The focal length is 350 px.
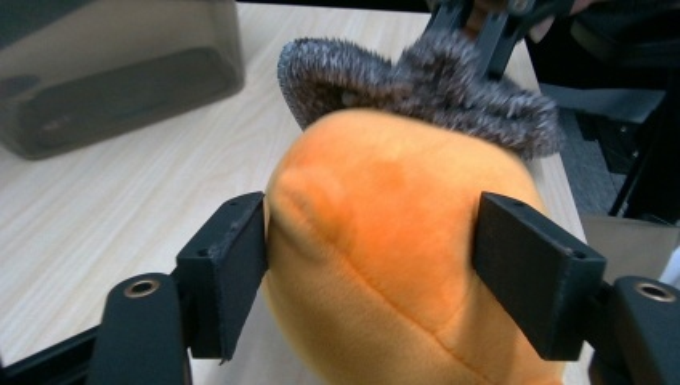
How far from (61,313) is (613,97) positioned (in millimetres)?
1581

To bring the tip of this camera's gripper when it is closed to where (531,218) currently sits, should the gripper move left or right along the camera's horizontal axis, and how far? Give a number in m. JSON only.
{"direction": "right", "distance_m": 0.035}

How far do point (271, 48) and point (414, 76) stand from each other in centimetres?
29.8

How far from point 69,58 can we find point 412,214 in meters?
0.262

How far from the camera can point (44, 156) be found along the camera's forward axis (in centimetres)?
27.1

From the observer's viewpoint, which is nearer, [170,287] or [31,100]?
[170,287]

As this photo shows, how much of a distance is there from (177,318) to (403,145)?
0.299ft

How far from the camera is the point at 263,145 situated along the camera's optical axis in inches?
10.97

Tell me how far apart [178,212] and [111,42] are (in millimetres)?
130

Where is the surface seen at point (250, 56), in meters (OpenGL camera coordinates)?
(-0.096, 0.147, -0.376)

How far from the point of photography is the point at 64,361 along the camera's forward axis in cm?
5.8

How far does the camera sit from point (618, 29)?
11.20 inches

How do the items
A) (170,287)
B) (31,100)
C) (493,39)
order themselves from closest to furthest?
1. (170,287)
2. (493,39)
3. (31,100)

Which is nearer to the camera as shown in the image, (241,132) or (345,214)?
(345,214)

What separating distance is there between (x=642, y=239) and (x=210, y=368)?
0.362 m

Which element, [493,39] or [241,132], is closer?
[493,39]

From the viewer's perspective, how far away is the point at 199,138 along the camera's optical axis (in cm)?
28.6

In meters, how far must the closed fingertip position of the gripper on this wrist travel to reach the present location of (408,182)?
0.018

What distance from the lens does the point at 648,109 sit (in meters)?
1.211

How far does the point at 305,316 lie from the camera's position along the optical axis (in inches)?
3.95

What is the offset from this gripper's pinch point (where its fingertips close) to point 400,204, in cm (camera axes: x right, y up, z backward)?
(1.0, 0.4, -0.2)

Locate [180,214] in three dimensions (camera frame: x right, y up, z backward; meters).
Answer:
(-0.107, -0.014, -0.233)

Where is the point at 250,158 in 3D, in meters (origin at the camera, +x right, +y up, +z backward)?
(-0.069, 0.027, -0.268)

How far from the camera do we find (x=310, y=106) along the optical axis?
0.504ft

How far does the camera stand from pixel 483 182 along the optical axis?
10.4 centimetres

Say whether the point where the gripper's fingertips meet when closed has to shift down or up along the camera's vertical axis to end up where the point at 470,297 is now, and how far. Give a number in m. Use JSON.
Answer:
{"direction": "down", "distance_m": 0.020}

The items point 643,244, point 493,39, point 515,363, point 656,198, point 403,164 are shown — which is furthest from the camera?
point 656,198
